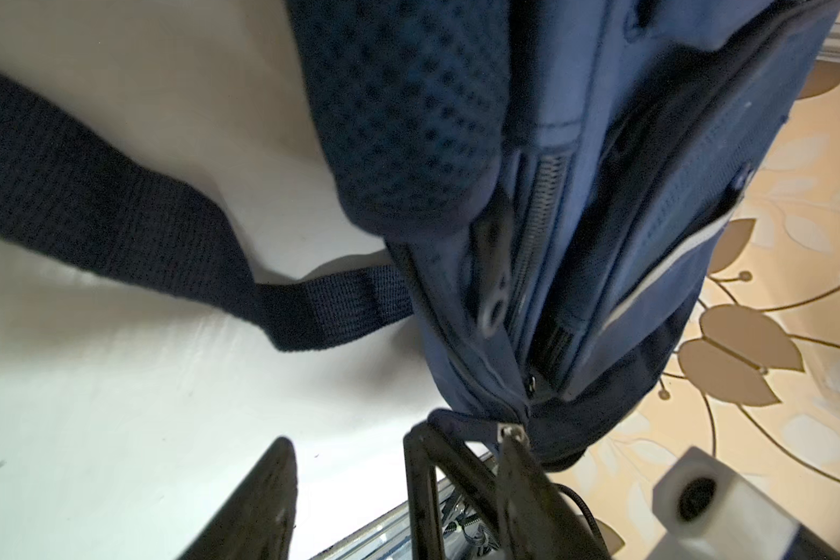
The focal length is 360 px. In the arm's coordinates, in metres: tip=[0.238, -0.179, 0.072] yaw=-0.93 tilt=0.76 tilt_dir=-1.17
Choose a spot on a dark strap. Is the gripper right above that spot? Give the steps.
Dark strap: pixel (331, 301)
Spot straight below the gripper: (289, 334)
Error right in the image ≈ 0.018 m
Error up in the image ≈ 0.003 m
Image right, in the arm's axes = (cos(yaw), sin(yaw)) = (cos(-0.93), sin(-0.93)) = (0.598, -0.802)
Image up, in the arm's axes = (-sin(yaw), cos(yaw)) = (0.802, 0.598)
Move = error right * image right + error up * image up = 0.018 * (0.598, -0.802) + 0.003 * (0.802, 0.598) = (0.013, -0.013) m
Goal = tip + move = (0.238, -0.179) + (0.013, -0.013) = (0.251, -0.192) m
Length of the move = sqrt(0.013^2 + (-0.013)^2) = 0.018 m
Lined up (within 0.02 m)? 0.018 < 0.02, so yes
